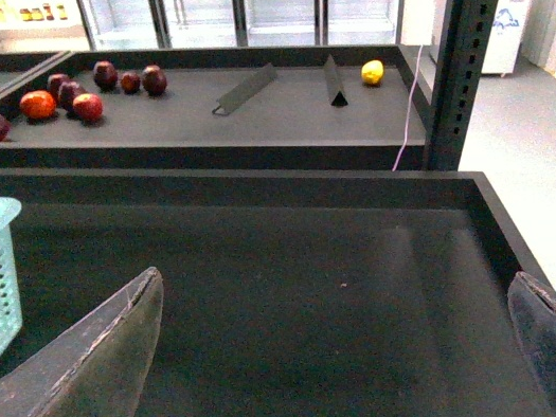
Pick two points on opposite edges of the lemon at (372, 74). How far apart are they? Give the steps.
Physical span ≈ 8.9 cm
Endpoints: (372, 59), (372, 86)
Span in the image = 86 - 59 = 27 px
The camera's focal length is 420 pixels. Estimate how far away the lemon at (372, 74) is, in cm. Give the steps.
Distance = focal length × physical span / span in the image = 420 × 8.9 / 27 = 138.4 cm
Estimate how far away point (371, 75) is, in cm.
132.0
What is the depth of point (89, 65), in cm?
152.4
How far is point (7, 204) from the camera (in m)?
0.501
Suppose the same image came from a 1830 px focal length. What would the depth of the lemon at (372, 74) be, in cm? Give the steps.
Distance = focal length × physical span / span in the image = 1830 × 8.9 / 27 = 603.2 cm
